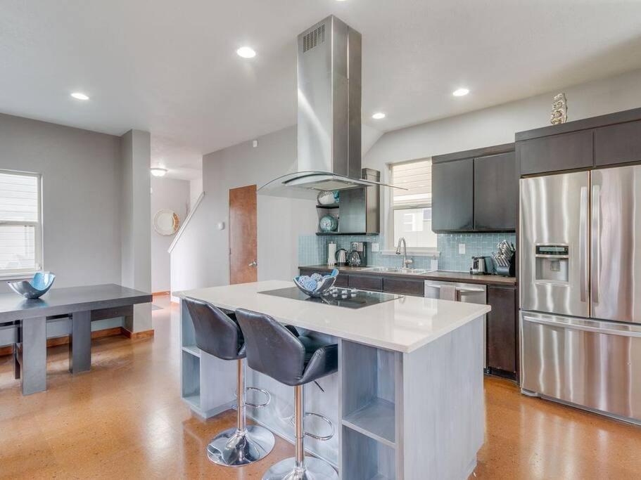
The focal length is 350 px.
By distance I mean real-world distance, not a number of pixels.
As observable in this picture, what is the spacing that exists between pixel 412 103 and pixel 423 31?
1306mm

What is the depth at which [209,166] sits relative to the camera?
6078 mm

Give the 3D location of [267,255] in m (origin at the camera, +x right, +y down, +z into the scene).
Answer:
(-0.75, 0.22, 4.95)

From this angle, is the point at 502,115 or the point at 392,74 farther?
the point at 502,115

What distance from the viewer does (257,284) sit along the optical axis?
10.3ft

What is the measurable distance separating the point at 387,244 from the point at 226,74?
282 centimetres

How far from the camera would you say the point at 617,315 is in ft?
8.38

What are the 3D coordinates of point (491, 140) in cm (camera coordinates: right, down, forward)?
(188, -109, 388)

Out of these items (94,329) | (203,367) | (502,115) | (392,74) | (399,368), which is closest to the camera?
(399,368)

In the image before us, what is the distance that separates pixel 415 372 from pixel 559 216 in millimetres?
2121

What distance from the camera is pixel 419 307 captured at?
6.80ft

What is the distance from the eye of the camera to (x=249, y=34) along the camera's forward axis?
250 centimetres

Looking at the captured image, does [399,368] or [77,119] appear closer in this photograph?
[399,368]

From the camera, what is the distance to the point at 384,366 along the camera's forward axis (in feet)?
6.05

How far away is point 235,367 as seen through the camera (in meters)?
2.70

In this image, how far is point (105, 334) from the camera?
15.9 feet

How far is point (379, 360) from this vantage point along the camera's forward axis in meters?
1.86

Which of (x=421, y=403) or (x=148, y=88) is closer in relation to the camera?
(x=421, y=403)

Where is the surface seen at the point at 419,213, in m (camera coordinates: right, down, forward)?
(1.27, -0.33, 4.53)

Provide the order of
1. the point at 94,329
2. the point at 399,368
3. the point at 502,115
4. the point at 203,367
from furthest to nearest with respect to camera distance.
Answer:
1. the point at 94,329
2. the point at 502,115
3. the point at 203,367
4. the point at 399,368

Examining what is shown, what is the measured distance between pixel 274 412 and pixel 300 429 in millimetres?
659

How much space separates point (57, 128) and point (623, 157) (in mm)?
5869

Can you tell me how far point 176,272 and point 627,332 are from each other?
6.56 meters
